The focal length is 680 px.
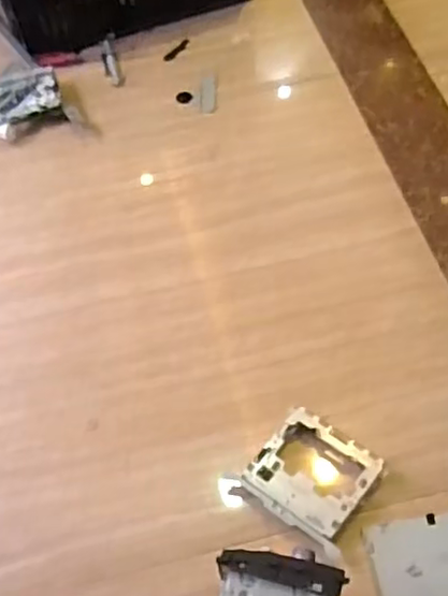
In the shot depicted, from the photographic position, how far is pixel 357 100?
4.247 feet

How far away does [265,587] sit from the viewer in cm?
60.4

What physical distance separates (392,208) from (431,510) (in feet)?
1.664

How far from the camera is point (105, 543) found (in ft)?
2.736

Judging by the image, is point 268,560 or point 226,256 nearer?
point 268,560

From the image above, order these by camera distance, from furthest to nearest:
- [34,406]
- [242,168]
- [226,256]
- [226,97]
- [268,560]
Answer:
[226,97] > [242,168] > [226,256] > [34,406] > [268,560]

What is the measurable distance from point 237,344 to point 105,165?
1.456ft

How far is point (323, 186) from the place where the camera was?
116.9cm

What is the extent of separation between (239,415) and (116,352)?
0.668ft

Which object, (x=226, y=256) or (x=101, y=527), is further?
(x=226, y=256)

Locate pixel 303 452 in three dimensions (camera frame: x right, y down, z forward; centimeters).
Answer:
(10.9, 21.3, 90.7)

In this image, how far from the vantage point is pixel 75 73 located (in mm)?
1396

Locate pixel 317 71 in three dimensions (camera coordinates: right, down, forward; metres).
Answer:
(0.173, -0.408, 1.339)

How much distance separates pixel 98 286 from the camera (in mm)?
1052

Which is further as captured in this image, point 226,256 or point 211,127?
point 211,127

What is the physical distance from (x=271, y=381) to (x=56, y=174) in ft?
1.863

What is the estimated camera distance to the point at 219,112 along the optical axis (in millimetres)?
1318

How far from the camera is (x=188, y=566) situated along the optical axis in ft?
2.673

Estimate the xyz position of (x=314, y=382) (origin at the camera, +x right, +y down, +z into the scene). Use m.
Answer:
(0.127, 0.122, 0.945)

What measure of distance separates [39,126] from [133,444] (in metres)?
0.681

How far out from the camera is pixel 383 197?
45.26 inches

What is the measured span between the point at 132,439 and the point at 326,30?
3.061ft

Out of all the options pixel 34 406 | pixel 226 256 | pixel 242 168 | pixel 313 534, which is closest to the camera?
pixel 313 534
